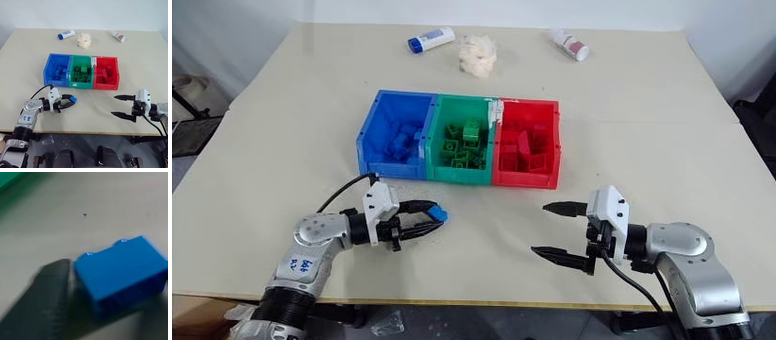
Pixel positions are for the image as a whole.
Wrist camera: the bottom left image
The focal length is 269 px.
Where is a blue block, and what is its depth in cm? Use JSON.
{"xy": [121, 272], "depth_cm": 10.1}
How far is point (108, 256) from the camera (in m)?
0.106
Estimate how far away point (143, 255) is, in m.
0.105
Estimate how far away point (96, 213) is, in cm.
14.6
